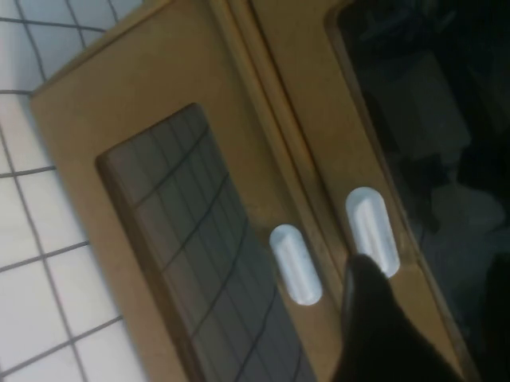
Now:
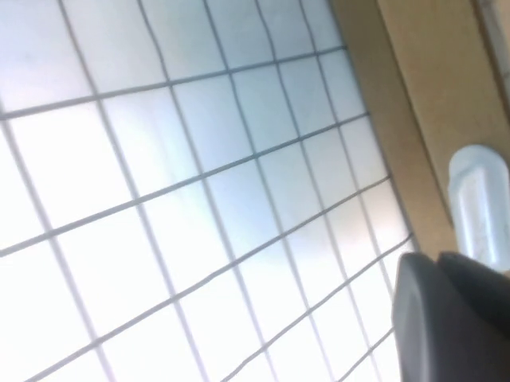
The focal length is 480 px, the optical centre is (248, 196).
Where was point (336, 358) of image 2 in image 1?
out of view
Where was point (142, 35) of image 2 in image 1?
out of view
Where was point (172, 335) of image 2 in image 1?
out of view
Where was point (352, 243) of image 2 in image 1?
out of view
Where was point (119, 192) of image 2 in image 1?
out of view
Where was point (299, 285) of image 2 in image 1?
out of view
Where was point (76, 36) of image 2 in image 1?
out of view
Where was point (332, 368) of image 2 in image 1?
out of view
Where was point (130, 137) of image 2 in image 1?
out of view
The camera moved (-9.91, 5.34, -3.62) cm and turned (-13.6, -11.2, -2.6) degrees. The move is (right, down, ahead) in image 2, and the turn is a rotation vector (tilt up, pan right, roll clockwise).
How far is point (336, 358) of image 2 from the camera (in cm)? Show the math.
In image 1: out of view, so can't triangulate
Estimated depth ~ 30.2 cm
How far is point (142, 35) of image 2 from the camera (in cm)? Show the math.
In image 1: out of view, so can't triangulate
Estimated depth ~ 24.3 cm
